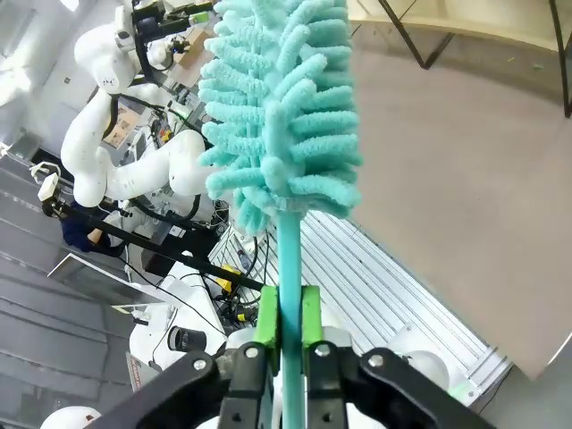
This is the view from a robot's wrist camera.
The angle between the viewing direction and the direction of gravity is 51°.
